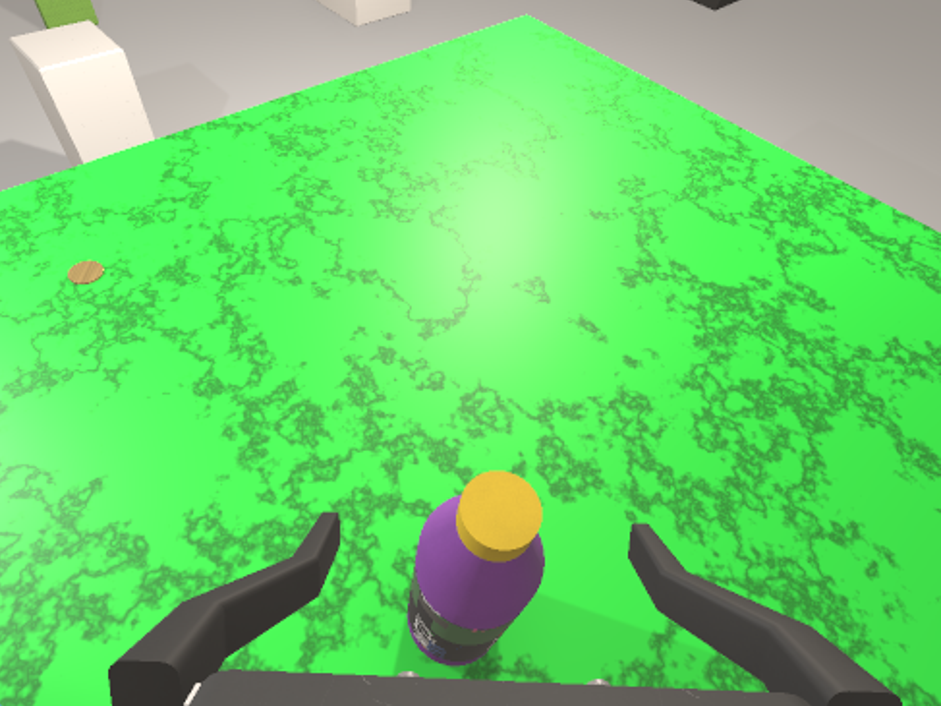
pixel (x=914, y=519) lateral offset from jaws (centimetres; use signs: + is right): +31
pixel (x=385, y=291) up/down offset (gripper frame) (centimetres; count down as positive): -5
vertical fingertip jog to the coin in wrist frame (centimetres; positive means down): -7
